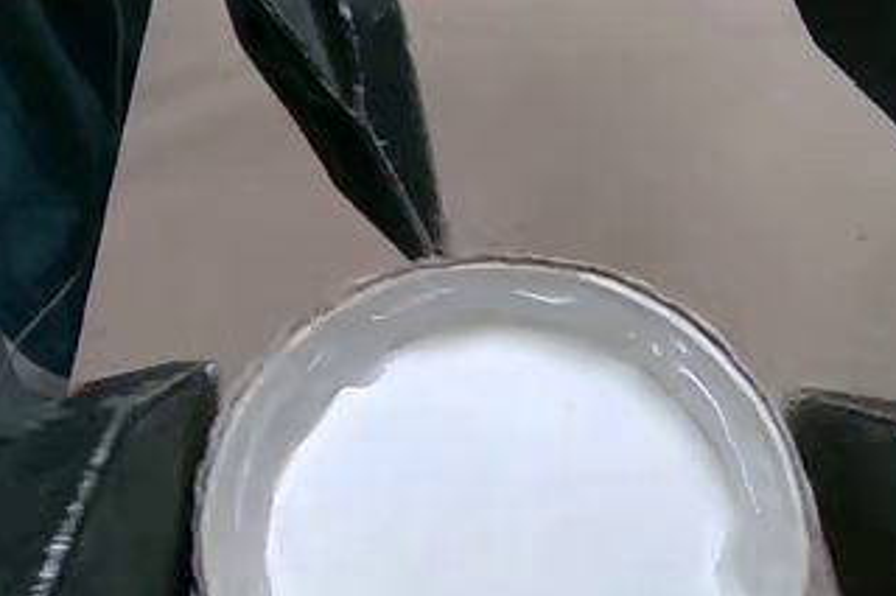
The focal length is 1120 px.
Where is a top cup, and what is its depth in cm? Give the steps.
Pixel: (502, 533)
Edge pixels: (200, 517), (807, 585)
Size in pixels = sqrt((807 - 200)**2 + (585 - 517)**2) = 611 px
Physical size ~ 4.9 cm
Depth = focal length * physical size / size in pixels = 1120 * 4.9 / 611 = 9.0 cm
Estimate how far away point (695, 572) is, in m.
0.090
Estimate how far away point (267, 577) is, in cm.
9.0
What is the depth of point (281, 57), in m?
0.128
